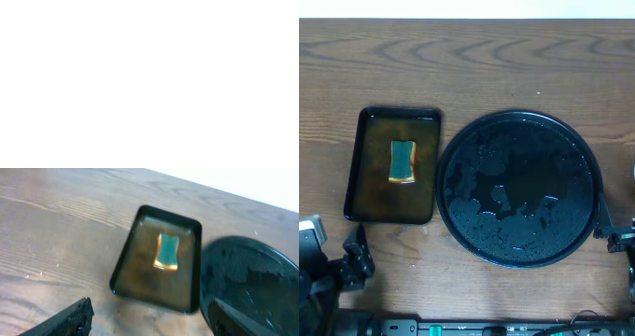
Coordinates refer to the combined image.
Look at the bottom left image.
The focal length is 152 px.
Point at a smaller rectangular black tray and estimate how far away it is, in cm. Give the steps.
Location: (136, 275)
Endpoints: (123, 247), (200, 268)
Apparent size = √((200 − 123)² + (268 − 247)²) = 80 px
Actual size ≈ 19.2 cm
Depth = focal length × actual size ÷ apparent size = 152 × 19.2 ÷ 80 = 36.5 cm
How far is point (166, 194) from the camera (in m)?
0.54
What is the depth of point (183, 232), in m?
0.45
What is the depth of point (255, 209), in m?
0.60
